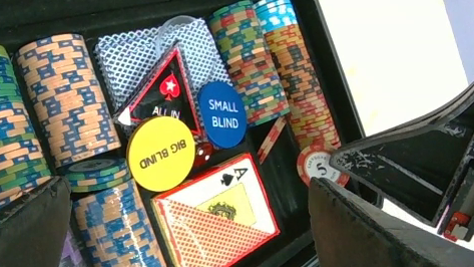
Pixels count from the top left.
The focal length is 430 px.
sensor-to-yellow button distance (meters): 0.27
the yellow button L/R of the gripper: left
